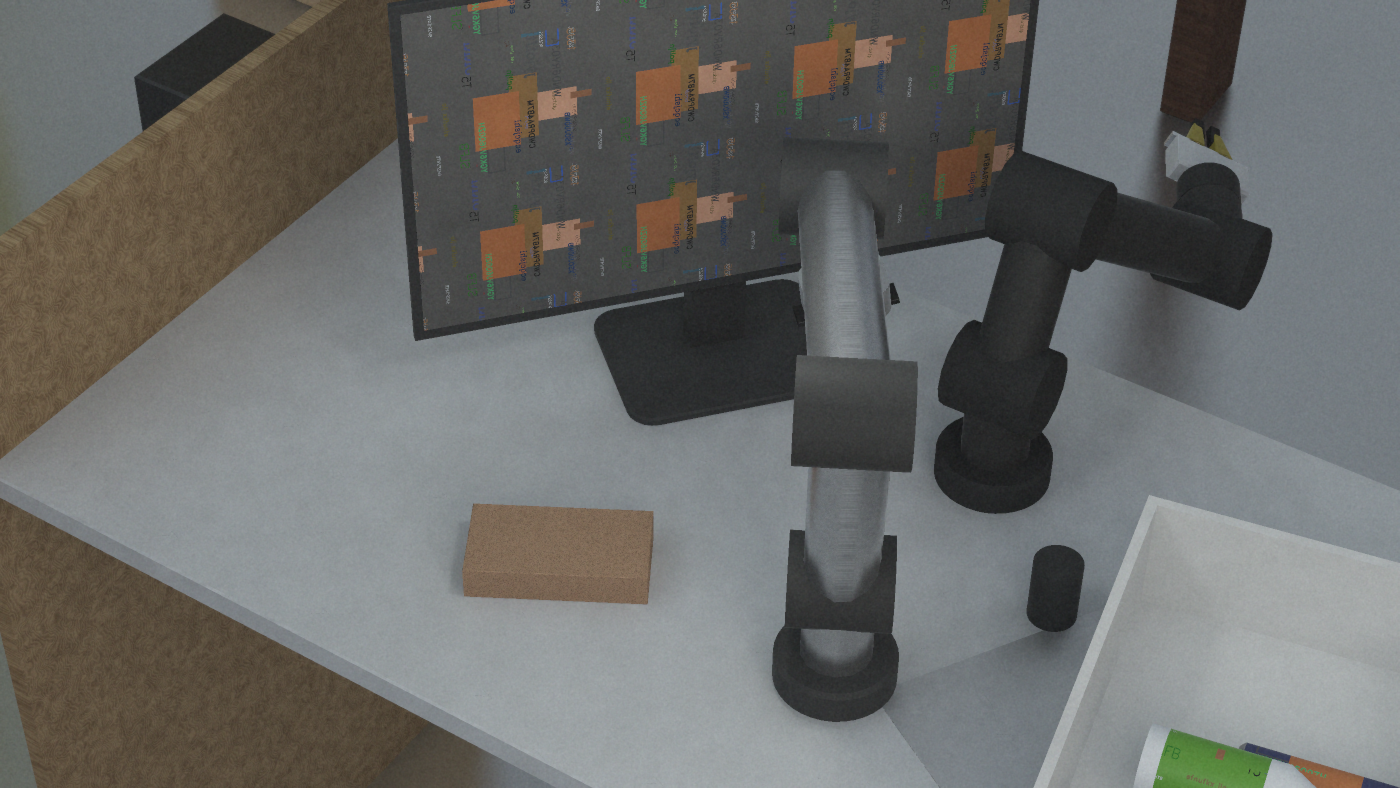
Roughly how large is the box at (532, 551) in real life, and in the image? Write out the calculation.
Physical size ≈ 16.4 cm
Endpoints: (466, 549), (651, 557)
Size in the image = √((651 - 466)² + (557 - 549)²) = 185 px
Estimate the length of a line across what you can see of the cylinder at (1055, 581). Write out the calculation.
Physical size ≈ 7.6 cm
Endpoints: (1048, 630), (1061, 545)
Size in the image = √((1061 - 1048)² + (630 - 545)²) = 86 px
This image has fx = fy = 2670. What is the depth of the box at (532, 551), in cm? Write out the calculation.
Distance = focal length × physical size / size in the image = 2670 × 16.4 / 185 = 236.7 cm
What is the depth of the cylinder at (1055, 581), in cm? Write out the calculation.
Distance = focal length × physical size / size in the image = 2670 × 7.6 / 86 = 236.0 cm
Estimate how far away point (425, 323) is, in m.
2.48
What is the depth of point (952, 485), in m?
2.45
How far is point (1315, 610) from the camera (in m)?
2.30
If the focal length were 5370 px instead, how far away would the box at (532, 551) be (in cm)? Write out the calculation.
Distance = focal length × physical size / size in the image = 5370 × 16.4 / 185 = 476.0 cm
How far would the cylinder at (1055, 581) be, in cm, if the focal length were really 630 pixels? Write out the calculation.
Distance = focal length × physical size / size in the image = 630 × 7.6 / 86 = 55.7 cm
